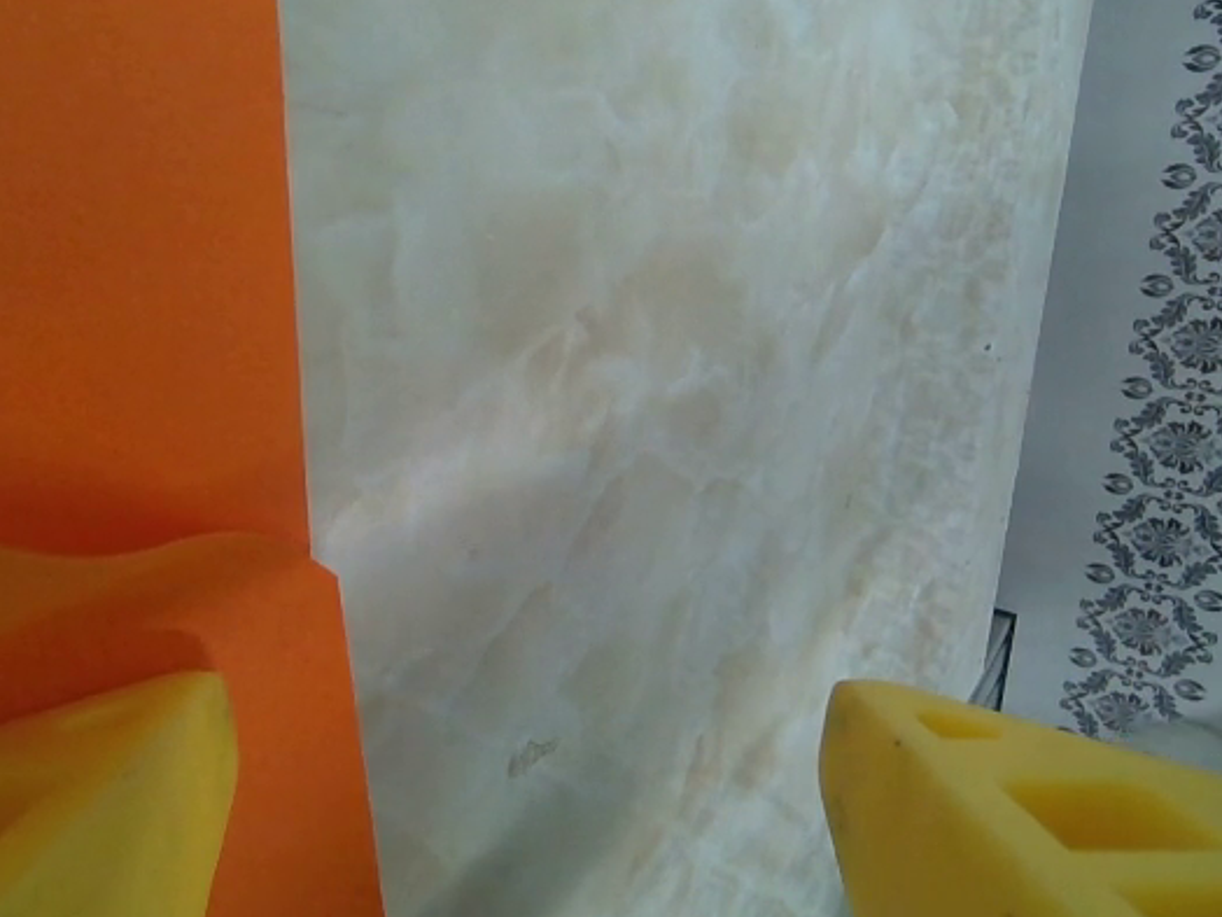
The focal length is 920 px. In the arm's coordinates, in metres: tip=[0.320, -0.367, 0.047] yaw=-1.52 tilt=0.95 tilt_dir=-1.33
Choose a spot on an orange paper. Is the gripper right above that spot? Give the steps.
Orange paper: pixel (24, 262)
Going straight down, the gripper lands at: (336, 630)
Error right in the picture ~ -0.029 m
Error up in the picture ~ 0.048 m
Picture right, in the arm's axes = (cos(yaw), sin(yaw)) = (cos(-1.52), sin(-1.52)) = (0.051, -0.999)
Picture up, in the arm's axes = (-sin(yaw), cos(yaw)) = (0.999, 0.051)
Move = error right * picture right + error up * picture up = -0.029 * (0.051, -0.999) + 0.048 * (0.999, 0.051) = (0.046, 0.031) m
New position = tip + move = (0.320, -0.367) + (0.046, 0.031) = (0.366, -0.336) m
Length of the move = sqrt(0.046**2 + 0.031**2) = 0.055 m
Lined up (within 0.02 m)? 0.055 >= 0.02, so no
